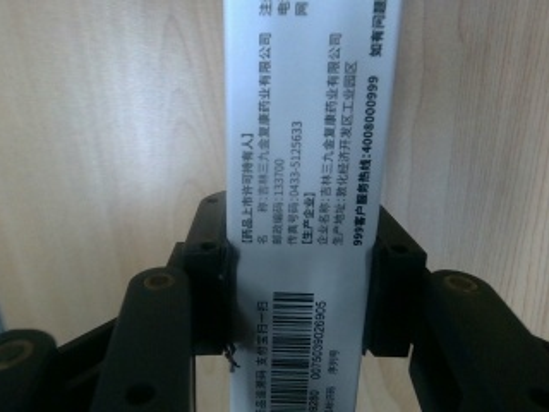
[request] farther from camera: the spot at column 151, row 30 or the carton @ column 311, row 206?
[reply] the spot at column 151, row 30
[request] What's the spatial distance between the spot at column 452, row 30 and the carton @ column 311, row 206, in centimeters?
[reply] approx. 14.1 centimeters
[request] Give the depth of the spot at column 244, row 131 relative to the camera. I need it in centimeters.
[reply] approx. 7.1 centimeters
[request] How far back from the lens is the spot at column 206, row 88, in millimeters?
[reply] approx. 174 millimeters
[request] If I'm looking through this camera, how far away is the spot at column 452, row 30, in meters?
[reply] approx. 0.169 meters
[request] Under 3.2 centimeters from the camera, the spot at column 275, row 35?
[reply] nope
